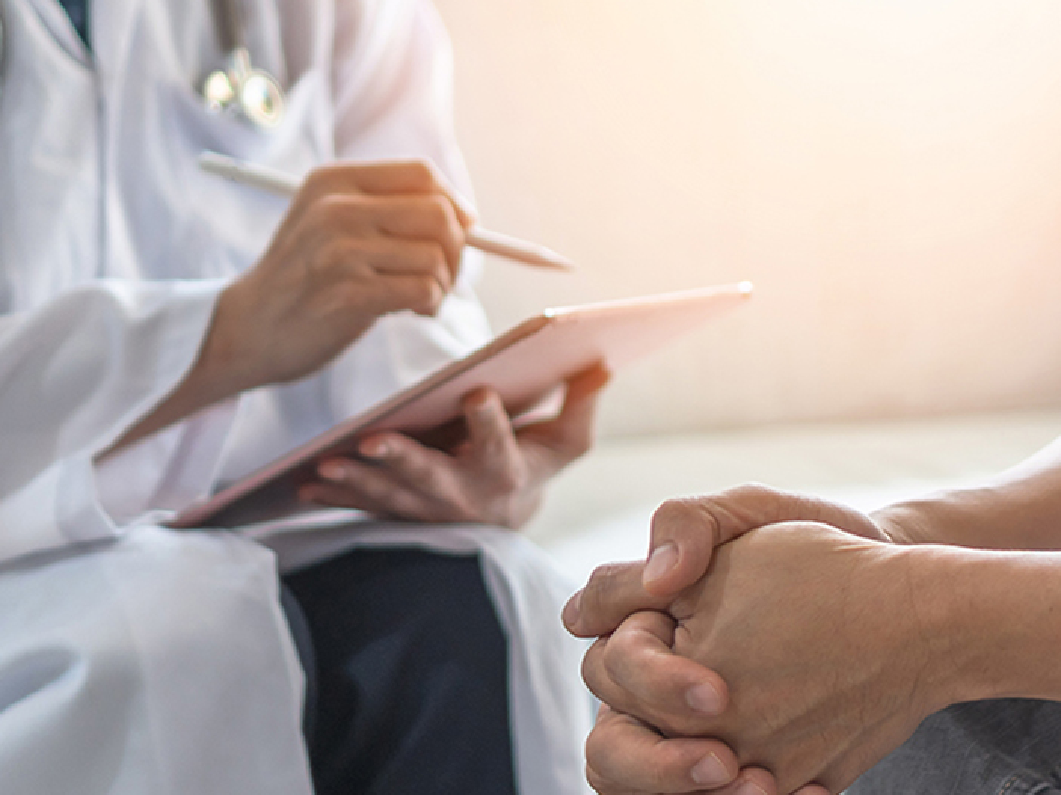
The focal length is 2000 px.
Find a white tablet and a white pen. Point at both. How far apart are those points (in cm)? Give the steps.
White tablet: pixel (486, 365), depth ≈ 71.2 cm
White pen: pixel (292, 189), depth ≈ 77.1 cm
Difference in the image plane ≈ 10.9 cm
Depth difference = 77.1 − 71.2 = 5.9 cm
Straight-line distance = √(difference in the image plane² + depth difference²) = √(10.9² + 5.9²) = 12.4 cm
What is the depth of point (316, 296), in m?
0.73
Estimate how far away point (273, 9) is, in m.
0.86
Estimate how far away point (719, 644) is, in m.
0.55
